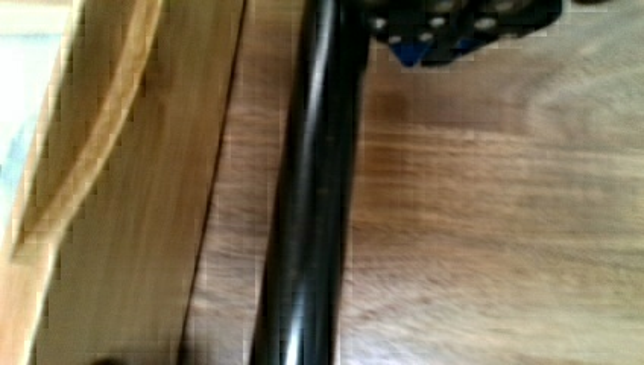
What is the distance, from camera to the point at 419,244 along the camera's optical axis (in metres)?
0.186

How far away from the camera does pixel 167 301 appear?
0.159 m

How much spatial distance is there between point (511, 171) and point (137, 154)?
0.143 m

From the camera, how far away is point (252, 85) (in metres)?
0.207

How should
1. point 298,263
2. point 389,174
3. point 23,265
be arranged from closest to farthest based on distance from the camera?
point 23,265 < point 298,263 < point 389,174

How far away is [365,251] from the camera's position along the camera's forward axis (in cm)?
18.6

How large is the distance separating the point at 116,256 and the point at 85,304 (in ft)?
0.049

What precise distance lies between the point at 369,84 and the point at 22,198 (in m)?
0.143

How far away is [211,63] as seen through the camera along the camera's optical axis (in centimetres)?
17.6

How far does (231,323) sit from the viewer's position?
0.181m

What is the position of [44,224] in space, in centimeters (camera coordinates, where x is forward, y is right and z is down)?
(9.5, -5.8, 0.9)

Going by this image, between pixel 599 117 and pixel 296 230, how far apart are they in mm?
149

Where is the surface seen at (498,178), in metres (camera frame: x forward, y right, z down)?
(0.192, 0.069, 0.000)

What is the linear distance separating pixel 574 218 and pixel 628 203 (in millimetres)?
22

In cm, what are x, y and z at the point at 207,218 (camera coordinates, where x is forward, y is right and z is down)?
(19.2, -5.0, 1.7)

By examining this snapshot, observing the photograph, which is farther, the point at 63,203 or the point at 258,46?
the point at 258,46

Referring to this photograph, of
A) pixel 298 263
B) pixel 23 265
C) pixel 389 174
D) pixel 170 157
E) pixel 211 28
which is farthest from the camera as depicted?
pixel 389 174

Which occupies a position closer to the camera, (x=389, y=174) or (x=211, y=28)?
(x=211, y=28)

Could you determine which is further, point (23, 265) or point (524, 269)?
point (524, 269)

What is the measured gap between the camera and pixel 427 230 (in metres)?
0.187

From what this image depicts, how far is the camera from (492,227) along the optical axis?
0.612 ft

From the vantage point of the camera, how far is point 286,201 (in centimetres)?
12.3
